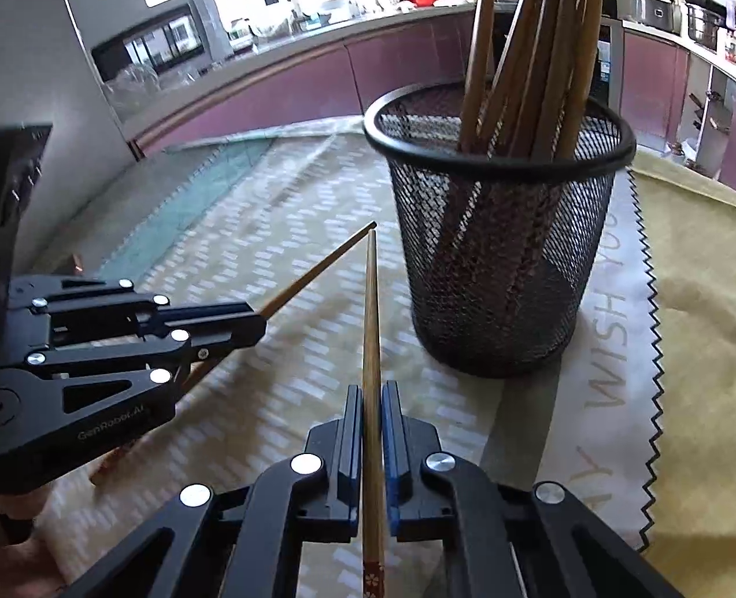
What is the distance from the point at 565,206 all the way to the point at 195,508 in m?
0.112

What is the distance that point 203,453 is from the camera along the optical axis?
5.55 inches

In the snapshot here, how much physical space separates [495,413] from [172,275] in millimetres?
237

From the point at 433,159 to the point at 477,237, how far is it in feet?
0.086

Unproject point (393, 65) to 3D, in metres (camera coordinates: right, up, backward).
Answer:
(0.096, 0.892, -1.146)

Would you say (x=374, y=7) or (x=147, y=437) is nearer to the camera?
(x=147, y=437)

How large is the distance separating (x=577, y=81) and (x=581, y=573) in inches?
5.61

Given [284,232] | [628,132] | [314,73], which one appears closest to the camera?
[628,132]

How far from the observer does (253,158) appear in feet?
1.128

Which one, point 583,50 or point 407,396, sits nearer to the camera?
point 583,50

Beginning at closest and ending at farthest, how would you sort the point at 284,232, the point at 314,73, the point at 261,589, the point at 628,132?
the point at 261,589 → the point at 628,132 → the point at 284,232 → the point at 314,73

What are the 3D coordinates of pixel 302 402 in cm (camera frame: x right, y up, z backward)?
(-2.9, -4.6, -15.1)

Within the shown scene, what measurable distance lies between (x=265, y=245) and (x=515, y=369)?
0.179 meters

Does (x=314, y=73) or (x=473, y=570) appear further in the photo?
(x=314, y=73)

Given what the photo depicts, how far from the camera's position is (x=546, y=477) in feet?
0.347

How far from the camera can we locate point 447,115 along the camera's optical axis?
0.429ft

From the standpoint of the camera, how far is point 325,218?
9.57 inches

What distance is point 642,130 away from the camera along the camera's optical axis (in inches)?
59.05

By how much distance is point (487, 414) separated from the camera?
13.0cm

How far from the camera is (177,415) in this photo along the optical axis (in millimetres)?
158

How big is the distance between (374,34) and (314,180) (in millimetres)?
1090

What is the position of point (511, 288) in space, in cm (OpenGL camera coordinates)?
(4.5, 0.3, -10.5)

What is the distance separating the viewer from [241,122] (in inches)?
28.45
